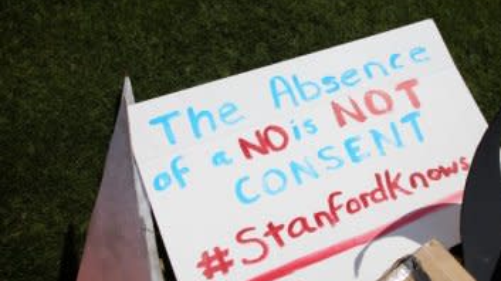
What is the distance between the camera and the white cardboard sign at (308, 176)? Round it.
1.4 m.
